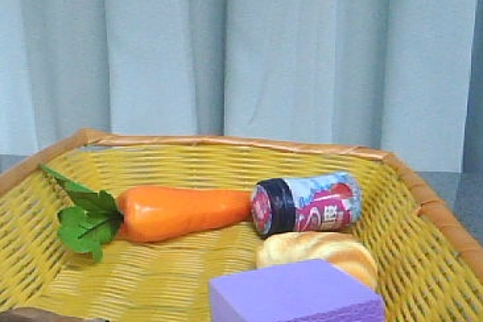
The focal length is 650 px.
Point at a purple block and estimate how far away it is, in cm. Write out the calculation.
Position in the image: (296, 308)
Endpoints: (211, 302), (383, 312)
Size in the image = sqrt((383 - 211)^2 + (312 - 302)^2) = 172 px
True size ≈ 7.5 cm
Distance from the camera = focal length * true size / size in the image = 650 * 7.5 / 172 = 28.3 cm
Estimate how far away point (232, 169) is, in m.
0.571
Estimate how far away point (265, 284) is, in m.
0.289
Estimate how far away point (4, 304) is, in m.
0.360
